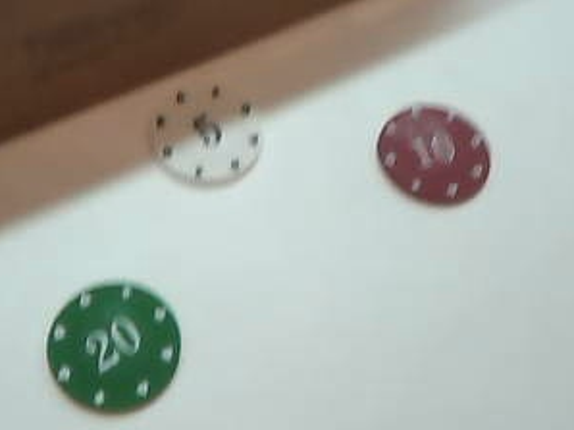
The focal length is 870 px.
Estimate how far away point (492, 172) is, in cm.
29.8
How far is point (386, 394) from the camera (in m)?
0.256
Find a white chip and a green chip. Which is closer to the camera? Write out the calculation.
White chip: pixel (205, 134), depth ≈ 29.4 cm
Green chip: pixel (116, 338), depth ≈ 25.4 cm
Compare the depths: 25.4 < 29.4
Answer: green chip
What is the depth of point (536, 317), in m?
0.273
